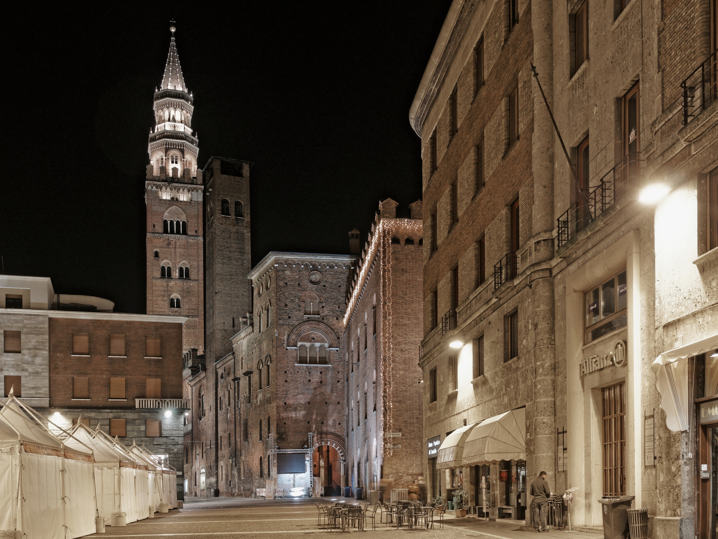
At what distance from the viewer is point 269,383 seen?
6506cm

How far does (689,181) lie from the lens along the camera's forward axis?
12.6 m

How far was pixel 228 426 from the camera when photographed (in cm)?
7563

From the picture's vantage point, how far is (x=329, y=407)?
63813 mm

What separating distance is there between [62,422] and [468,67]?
104 ft

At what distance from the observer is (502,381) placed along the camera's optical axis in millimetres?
21530

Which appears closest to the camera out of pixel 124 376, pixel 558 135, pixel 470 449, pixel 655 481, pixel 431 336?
pixel 655 481

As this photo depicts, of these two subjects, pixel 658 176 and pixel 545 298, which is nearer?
pixel 658 176

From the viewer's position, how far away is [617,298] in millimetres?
15709

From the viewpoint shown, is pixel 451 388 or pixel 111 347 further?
pixel 111 347

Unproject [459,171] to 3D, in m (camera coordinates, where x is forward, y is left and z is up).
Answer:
(27.00, -3.25, 3.14)

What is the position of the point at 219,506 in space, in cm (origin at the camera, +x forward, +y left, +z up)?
(4378, 731, -1238)

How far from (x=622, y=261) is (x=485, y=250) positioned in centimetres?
899

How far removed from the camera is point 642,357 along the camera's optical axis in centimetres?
1400

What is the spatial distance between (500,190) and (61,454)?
12603mm

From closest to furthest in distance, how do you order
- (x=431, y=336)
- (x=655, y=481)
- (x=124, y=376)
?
1. (x=655, y=481)
2. (x=431, y=336)
3. (x=124, y=376)

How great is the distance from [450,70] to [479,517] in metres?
14.6

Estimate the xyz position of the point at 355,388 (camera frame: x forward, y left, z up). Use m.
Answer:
(56.13, 0.25, -7.93)

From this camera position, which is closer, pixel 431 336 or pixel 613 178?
pixel 613 178

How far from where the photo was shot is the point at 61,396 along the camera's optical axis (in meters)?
48.2

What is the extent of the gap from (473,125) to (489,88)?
181cm

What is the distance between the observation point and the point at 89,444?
24377 millimetres

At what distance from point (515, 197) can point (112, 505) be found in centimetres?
1447
